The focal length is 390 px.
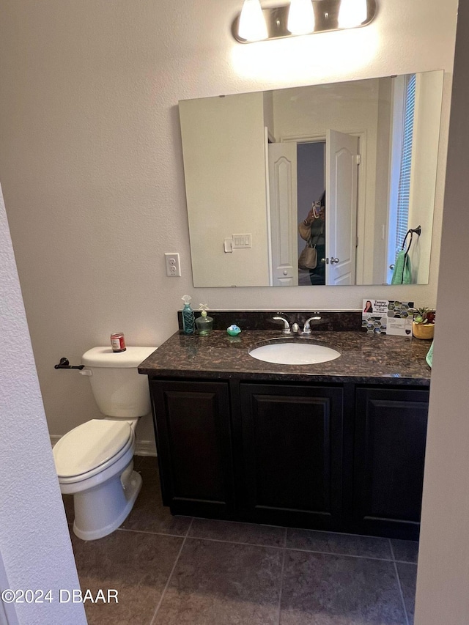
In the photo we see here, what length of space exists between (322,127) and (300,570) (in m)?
1.86

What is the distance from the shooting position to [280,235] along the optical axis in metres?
1.87

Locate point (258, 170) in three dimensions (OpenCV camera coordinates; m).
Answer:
(0.11, -0.67, 1.81)

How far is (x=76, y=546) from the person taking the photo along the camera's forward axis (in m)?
1.73

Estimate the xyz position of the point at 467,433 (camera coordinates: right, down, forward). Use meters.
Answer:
(0.43, 0.22, 0.71)

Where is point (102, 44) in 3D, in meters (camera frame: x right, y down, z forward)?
(-0.61, -1.25, 1.80)

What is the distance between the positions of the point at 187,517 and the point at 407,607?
0.96 m

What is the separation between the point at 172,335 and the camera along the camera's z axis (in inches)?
78.5

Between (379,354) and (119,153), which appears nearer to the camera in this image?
(379,354)

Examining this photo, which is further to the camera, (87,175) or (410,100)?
(87,175)

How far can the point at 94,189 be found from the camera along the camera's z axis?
1981 millimetres

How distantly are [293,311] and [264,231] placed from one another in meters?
0.42

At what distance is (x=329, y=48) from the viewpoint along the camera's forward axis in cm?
164

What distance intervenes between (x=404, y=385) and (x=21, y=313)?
1247 mm

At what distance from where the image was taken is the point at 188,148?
6.03 feet

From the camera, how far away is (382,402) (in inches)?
56.2

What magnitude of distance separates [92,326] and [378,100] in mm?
1804

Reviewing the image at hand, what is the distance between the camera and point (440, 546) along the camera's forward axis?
2.77 feet

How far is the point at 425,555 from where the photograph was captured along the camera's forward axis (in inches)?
36.8

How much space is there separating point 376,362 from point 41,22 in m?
2.17
